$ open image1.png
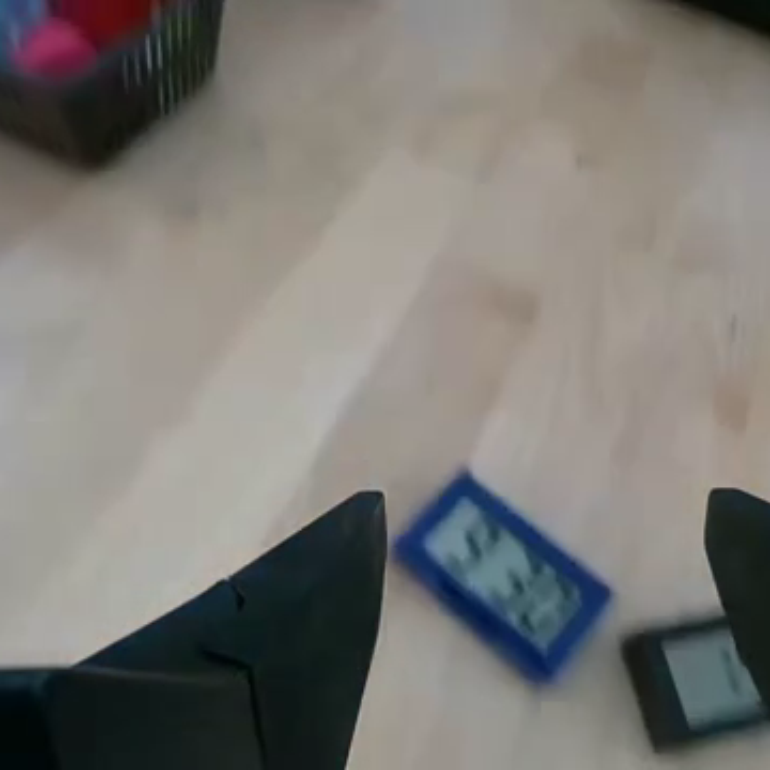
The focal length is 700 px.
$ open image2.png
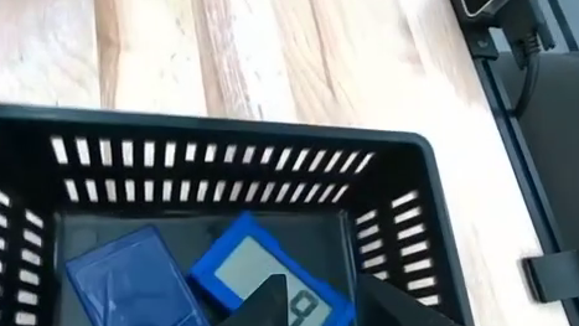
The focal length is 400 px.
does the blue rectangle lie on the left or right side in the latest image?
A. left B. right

A. left

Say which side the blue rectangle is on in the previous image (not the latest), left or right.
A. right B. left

A. right

